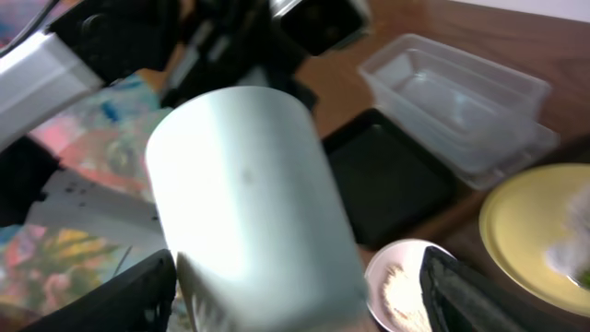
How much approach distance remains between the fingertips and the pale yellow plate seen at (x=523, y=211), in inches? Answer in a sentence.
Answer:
The forward distance from the fingertips along the gripper's pointing direction to the pale yellow plate seen at (x=523, y=211) is 10.1 in.
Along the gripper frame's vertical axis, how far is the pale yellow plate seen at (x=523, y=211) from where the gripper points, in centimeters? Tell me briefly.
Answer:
The gripper should go 14.5 cm down.
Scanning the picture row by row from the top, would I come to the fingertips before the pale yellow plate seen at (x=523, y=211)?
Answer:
No.
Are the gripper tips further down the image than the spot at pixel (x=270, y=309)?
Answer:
No.
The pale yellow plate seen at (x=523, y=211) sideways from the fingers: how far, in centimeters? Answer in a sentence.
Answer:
To be in line with the pale yellow plate seen at (x=523, y=211), the fingertips should slide 29.9 cm right.
